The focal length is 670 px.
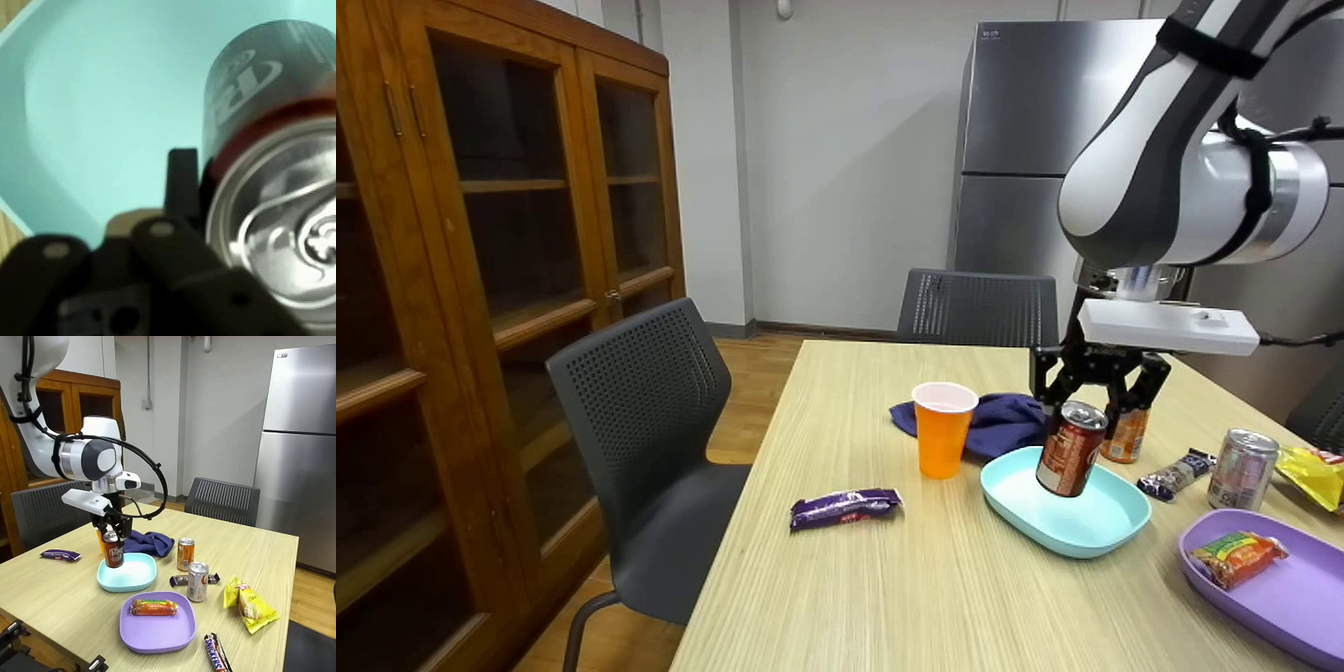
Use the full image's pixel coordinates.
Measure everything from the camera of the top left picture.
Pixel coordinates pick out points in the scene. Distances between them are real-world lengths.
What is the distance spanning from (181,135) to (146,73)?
0.034 m

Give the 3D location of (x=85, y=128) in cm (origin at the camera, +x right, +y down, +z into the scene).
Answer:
(-3.8, -1.8, 30.9)

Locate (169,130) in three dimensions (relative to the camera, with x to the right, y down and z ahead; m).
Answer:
(0.001, -0.018, 0.311)

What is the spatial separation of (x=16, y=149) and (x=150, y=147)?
0.061 meters

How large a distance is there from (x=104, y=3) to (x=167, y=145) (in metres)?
0.073

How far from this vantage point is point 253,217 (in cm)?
14.8

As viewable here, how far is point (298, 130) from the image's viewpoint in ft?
0.465

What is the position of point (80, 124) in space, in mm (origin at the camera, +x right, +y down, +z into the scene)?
(-40, -20, 308)

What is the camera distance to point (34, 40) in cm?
28.3

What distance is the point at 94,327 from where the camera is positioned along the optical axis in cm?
11.3

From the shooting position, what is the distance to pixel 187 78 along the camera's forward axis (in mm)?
298

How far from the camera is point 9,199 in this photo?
0.297m

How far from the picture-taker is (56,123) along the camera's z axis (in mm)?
307

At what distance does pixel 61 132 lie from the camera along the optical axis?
1.016 ft

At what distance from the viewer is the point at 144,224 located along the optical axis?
0.126m
